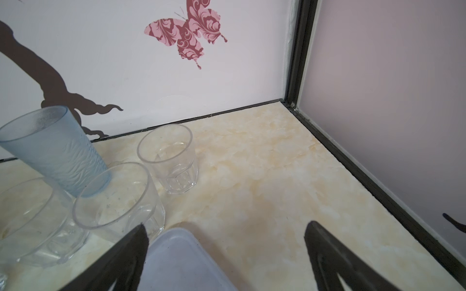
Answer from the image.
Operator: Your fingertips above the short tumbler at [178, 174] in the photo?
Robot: No.
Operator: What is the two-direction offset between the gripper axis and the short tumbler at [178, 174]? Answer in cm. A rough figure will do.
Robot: Left 7 cm and down 7 cm.
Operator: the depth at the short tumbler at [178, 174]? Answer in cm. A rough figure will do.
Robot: 25 cm.
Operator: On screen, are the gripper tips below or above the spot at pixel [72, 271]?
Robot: Above.
